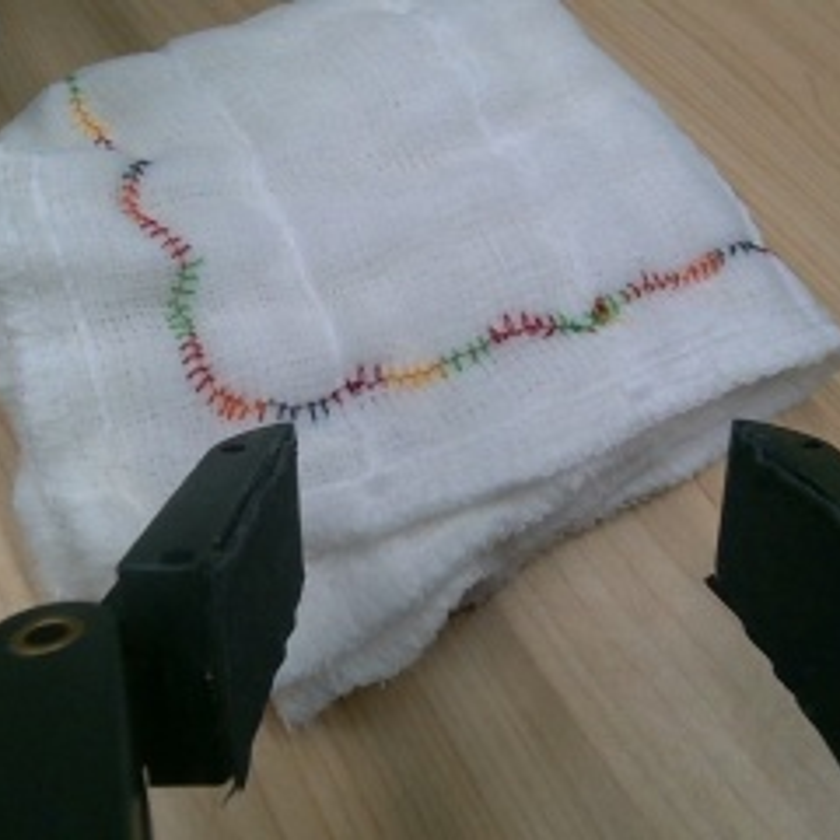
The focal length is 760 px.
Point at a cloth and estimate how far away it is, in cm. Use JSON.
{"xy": [351, 218], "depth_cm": 14.5}
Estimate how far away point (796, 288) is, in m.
0.154
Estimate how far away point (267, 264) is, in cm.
14.0
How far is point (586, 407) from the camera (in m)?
0.136
